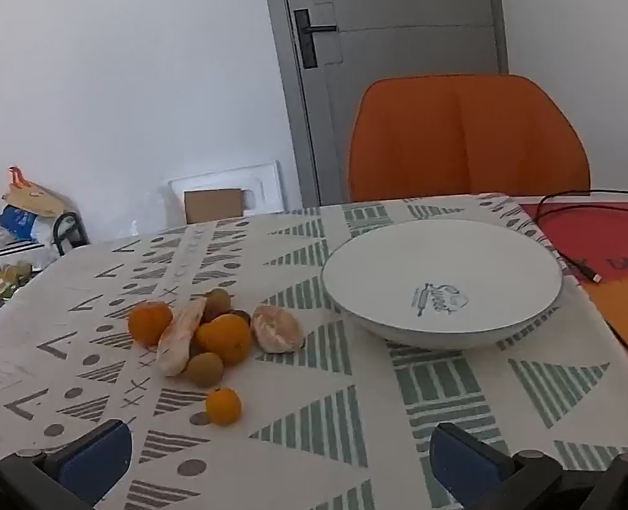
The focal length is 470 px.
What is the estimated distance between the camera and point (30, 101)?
1716 mm

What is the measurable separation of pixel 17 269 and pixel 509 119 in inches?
79.45

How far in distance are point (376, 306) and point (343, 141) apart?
1.49 metres

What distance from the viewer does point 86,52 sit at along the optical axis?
1.65m

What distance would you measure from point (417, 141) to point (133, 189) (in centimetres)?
141.6

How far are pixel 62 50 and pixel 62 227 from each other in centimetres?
77.7

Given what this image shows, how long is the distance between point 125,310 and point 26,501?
1.402 ft

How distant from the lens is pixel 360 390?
1.033 ft

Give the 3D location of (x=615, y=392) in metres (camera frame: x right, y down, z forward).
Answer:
(0.210, 0.086, 0.263)

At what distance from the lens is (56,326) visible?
0.46m

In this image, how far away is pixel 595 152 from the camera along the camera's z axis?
113.3cm

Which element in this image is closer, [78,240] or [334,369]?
[334,369]

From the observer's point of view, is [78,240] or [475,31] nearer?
[475,31]

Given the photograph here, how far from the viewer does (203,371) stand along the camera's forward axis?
0.33 meters

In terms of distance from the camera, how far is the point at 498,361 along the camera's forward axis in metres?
0.32

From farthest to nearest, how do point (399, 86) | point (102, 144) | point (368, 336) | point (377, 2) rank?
point (102, 144)
point (377, 2)
point (399, 86)
point (368, 336)

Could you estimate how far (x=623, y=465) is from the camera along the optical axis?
6.9 cm

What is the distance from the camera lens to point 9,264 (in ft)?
6.17

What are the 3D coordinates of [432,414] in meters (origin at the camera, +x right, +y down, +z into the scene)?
(0.078, 0.101, 0.285)

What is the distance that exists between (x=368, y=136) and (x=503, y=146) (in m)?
0.28

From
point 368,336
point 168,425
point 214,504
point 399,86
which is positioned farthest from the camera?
point 399,86

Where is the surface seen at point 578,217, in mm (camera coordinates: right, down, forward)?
(355, -60, 556)
